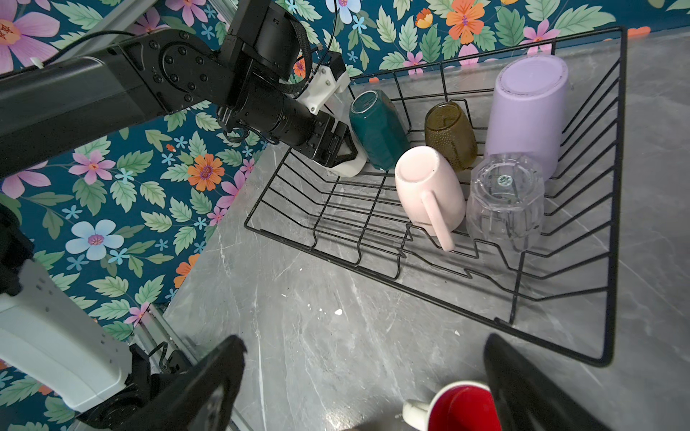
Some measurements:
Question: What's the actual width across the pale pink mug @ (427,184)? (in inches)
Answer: Probably around 2.8 in.

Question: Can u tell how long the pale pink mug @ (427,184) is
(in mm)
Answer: 121 mm end to end.

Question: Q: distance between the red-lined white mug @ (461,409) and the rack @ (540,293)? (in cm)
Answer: 14.8 cm

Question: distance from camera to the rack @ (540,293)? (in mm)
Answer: The camera is 279 mm from the rack @ (540,293).

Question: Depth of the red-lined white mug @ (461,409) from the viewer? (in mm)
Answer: The red-lined white mug @ (461,409) sits about 252 mm away.

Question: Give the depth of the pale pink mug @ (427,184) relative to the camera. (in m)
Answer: Around 0.268 m.

